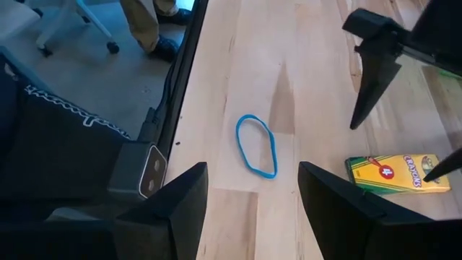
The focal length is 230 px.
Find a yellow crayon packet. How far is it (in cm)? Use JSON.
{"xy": [388, 174], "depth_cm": 23.4}
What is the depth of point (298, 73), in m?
0.311
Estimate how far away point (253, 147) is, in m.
0.256
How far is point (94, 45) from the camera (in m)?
1.435
